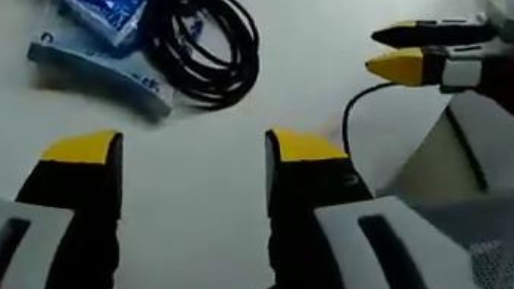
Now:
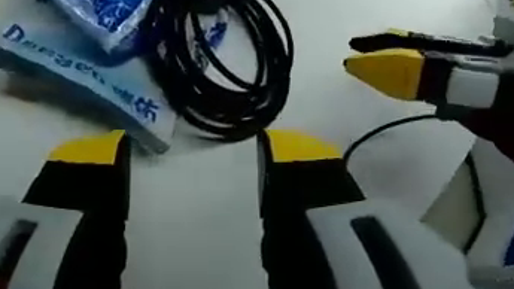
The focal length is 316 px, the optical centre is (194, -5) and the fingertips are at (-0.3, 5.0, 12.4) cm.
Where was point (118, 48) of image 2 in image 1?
[123, 43]
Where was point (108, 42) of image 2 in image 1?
[115, 39]
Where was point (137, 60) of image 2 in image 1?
[139, 51]
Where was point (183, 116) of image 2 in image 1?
[180, 90]
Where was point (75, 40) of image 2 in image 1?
[91, 40]
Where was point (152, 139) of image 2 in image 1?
[160, 103]
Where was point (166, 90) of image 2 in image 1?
[163, 72]
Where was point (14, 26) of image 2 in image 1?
[44, 33]
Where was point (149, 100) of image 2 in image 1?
[152, 79]
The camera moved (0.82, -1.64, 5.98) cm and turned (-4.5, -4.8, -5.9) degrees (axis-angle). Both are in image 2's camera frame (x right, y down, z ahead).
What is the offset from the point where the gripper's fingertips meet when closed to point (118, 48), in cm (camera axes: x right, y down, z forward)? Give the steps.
Match in image 1: (123, 43)
Lens distortion: small
With the camera's turn undone = (123, 43) rotated by (4.5, 4.8, 5.9) degrees = (148, 11)
Parallax in y = 11 - 48 = -37 px
Pixels from centre = 11 - (-5) = 16 px
Depth = (focal length · move down - pixels from centre · move ahead) / parallax = (316 · (-1.64) - 16 · 5.98) / (-37) = (-518.24 - 95.68) / (-37) = -613.92 / (-37) = 16.6 cm
Right of the camera = (x - centre x) · depth / focal length = (118 - 194) · 16.6 / 316 = -4.0 cm
Down from the camera = (y - centre y) · depth / focal length = (48 - (-5)) · 16.6 / 316 = 2.8 cm
Offset = (right, down, depth) - fingertips = (-4.0, 2.8, 16.6) - (-0.3, 5.0, 12.4) = (-3.7, -2.2, 4.2) cm
Would the fingertips close on that exact spot? no
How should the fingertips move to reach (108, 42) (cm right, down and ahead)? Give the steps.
Match in image 1: (115, 39)
Lens distortion: small
With the camera's turn undone = (115, 39) rotated by (4.5, 4.8, 5.9) degrees = (140, 7)
Parallax in y = 7 - 42 = -35 px
Pixels from centre = 7 - (-5) = 12 px
Depth = (focal length · move down - pixels from centre · move ahead) / parallax = (316 · (-1.64) - 12 · 5.98) / (-35) = (-518.24 - 71.76) / (-35) = -590 / (-35) = 16.9 cm
Right of the camera ≈ -4.8 cm
Down from the camera ≈ 2.6 cm
Offset = (right, down, depth) - fingertips = (-4.8, 2.6, 16.9) - (-0.3, 5.0, 12.4) = (-4.5, -2.4, 4.5) cm
Would the fingertips close on that exact spot? no
